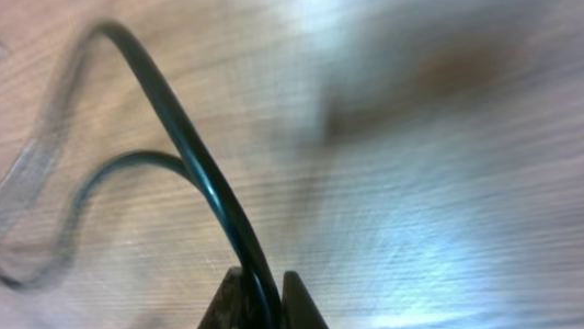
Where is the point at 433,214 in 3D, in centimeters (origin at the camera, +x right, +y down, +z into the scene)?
(4.8, 1.7, 12.5)

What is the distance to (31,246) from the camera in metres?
0.20

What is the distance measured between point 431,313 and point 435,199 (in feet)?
0.16

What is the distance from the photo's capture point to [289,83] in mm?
121

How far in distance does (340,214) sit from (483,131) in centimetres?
5.5

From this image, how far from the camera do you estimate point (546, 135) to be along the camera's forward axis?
106 mm

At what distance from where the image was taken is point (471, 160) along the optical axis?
115 mm

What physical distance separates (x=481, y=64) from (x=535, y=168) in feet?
0.12

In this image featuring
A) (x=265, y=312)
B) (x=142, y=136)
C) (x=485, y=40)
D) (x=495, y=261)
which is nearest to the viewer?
(x=265, y=312)

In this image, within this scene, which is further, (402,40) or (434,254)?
(434,254)

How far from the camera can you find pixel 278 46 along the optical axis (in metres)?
0.12

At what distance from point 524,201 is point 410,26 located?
6.5 centimetres

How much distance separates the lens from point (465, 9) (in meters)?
0.10

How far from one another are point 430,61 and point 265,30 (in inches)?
2.08

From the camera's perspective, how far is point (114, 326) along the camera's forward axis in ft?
0.66

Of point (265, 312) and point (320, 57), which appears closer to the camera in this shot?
point (265, 312)

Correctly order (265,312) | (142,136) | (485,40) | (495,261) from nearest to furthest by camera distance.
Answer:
(265,312), (485,40), (495,261), (142,136)

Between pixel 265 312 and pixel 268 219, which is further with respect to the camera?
pixel 268 219

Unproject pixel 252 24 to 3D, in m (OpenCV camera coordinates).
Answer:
(-0.013, -0.047, 0.117)

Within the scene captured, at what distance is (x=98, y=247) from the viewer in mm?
180

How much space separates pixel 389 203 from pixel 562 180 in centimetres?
5.1

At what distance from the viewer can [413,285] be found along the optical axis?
0.14 metres

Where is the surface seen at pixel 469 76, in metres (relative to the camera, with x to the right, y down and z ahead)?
(0.052, -0.026, 0.106)
